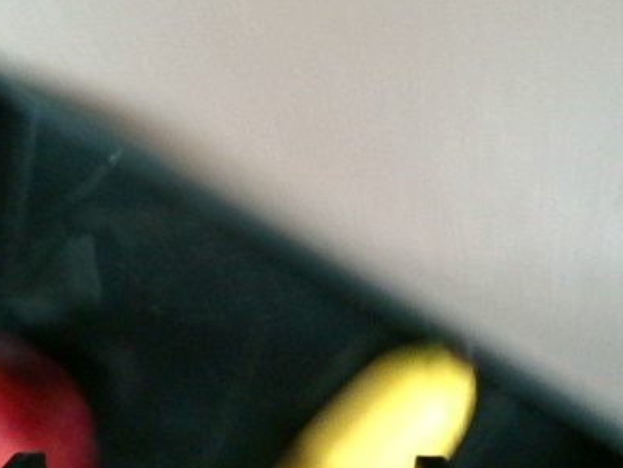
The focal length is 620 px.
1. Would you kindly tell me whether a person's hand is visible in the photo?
No, there isn't a person's hand in view.
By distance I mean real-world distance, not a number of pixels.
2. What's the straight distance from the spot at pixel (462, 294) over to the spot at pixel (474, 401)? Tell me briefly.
About 4.4 cm apart.
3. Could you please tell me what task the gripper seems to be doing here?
Possibly reaching for an object
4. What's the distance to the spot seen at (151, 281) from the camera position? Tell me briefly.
Its depth is about 23.4 cm.
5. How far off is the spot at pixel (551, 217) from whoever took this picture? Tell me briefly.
It's about 23.9 cm away.
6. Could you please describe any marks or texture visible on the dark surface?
The dark surface has faint, pale streaks and smudges on it.
